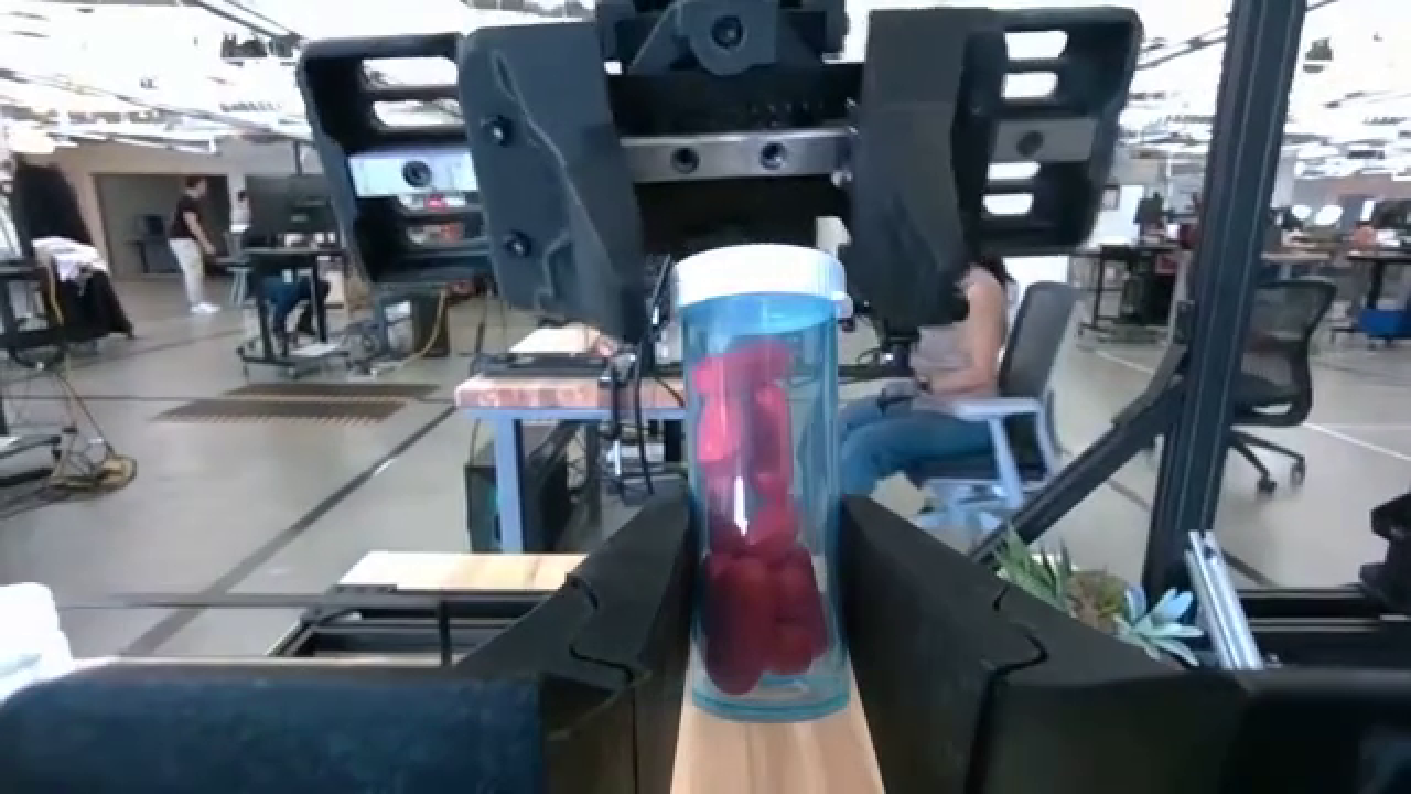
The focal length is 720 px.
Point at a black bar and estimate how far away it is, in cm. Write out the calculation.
Pixel: (1266, 111)
Edges: (1193, 292), (1251, 302)
Apparent span = √((1251 − 1193)² + (302 − 292)²) = 59 px
Physical span ≈ 4.1 cm
Distance = focal length × physical span / apparent span = 720 × 4.1 / 59 = 50.0 cm
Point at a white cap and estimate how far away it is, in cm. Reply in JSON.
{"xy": [761, 267], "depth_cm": 9.6}
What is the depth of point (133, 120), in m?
4.463
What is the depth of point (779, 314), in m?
0.096
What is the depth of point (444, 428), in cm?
403.1
